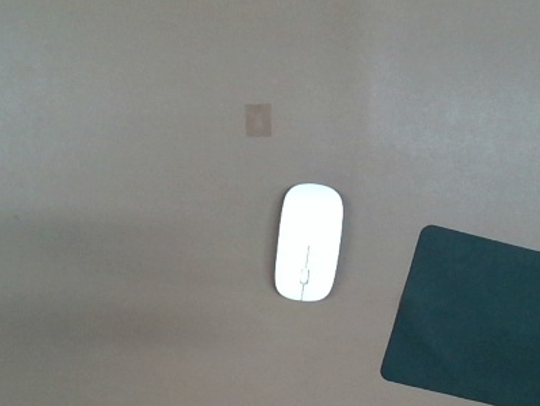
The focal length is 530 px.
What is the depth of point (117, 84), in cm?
48.7
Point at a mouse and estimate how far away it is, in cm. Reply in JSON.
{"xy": [312, 209], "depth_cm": 49.6}
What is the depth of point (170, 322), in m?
0.525
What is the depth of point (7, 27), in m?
0.479
